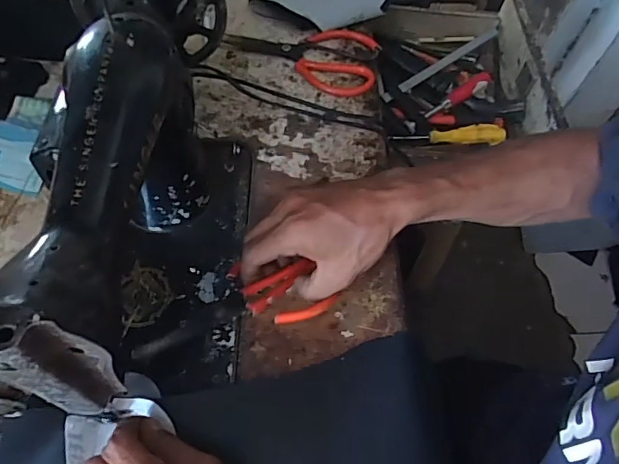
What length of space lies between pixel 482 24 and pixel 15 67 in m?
0.71

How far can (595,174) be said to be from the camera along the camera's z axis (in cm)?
40.4

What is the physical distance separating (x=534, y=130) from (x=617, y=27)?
0.57 metres

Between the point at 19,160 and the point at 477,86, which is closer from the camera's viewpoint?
the point at 19,160

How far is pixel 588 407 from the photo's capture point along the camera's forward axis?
0.34m

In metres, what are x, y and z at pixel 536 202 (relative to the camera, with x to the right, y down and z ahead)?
(0.198, -0.026, 0.414)

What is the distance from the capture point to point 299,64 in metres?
0.60

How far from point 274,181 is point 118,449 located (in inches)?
11.59

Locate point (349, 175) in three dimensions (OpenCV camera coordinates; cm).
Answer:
(4.4, -6.3, 52.2)

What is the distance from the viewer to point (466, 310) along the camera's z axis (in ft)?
4.00

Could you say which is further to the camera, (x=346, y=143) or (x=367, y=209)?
(x=346, y=143)

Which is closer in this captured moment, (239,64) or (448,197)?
(448,197)

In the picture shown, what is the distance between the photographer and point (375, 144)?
548 millimetres

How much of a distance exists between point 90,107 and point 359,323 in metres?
0.28

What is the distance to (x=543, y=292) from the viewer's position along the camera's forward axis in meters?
1.28

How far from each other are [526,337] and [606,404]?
964mm

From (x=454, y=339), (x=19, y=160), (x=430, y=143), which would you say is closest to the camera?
(x=19, y=160)

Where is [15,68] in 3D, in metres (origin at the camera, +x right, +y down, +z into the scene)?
(-0.340, -0.189, 0.548)

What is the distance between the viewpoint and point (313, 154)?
0.53m

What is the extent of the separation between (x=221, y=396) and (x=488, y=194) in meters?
0.28

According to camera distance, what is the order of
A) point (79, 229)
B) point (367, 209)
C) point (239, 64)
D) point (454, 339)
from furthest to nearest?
point (454, 339)
point (239, 64)
point (367, 209)
point (79, 229)

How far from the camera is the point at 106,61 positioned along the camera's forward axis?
0.33m

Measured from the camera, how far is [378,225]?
1.209ft
